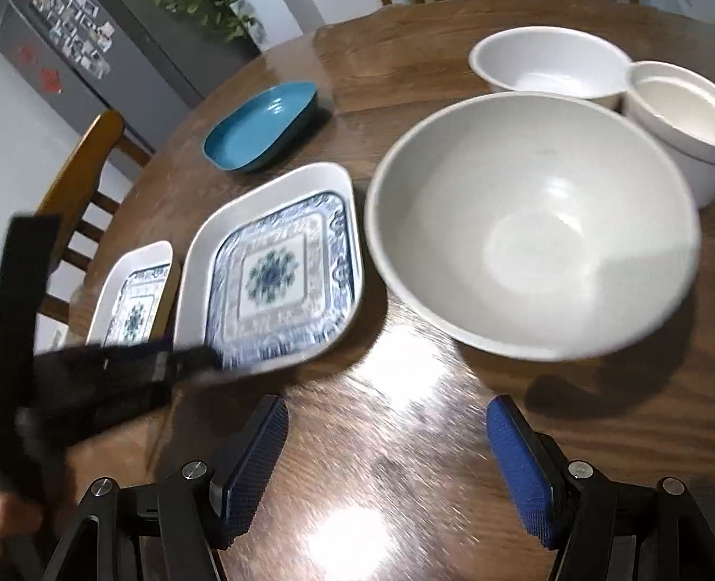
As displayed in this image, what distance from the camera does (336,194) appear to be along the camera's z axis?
0.23 meters

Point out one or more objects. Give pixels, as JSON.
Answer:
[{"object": "grey fridge", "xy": [82, 53]}, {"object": "round wooden table", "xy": [674, 459]}]

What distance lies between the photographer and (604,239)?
13.0cm

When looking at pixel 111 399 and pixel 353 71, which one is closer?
pixel 111 399

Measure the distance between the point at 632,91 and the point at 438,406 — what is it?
0.598ft

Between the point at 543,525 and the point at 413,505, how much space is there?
86 mm

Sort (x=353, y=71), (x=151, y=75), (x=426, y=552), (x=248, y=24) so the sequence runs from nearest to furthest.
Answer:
(x=426, y=552), (x=353, y=71), (x=151, y=75), (x=248, y=24)

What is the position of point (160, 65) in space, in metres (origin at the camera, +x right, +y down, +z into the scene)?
(-0.670, -0.747, 0.843)

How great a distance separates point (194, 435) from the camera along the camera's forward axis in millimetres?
195

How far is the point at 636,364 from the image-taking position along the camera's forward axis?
0.376 ft

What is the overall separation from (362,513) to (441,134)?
0.608ft

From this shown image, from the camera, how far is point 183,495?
0.06m

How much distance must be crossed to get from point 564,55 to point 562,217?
15.3 centimetres

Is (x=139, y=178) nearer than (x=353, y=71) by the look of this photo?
No

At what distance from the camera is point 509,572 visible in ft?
0.32

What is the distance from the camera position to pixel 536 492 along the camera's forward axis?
6.5cm

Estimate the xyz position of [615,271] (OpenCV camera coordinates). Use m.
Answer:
(0.109, -0.010, 0.119)

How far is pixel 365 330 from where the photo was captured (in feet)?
0.59
